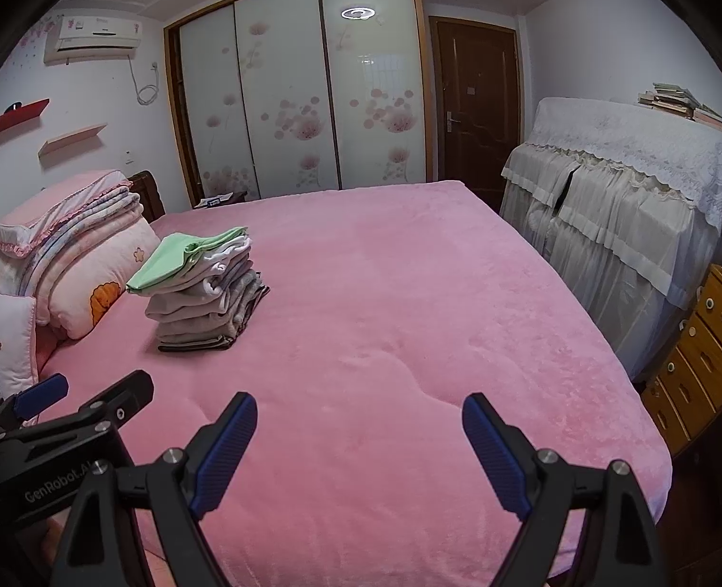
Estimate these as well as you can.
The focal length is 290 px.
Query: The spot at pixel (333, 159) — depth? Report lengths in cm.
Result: Roughly 215.7 cm from the viewpoint.
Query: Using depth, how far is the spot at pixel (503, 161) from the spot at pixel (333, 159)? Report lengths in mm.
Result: The distance is about 1829 mm.
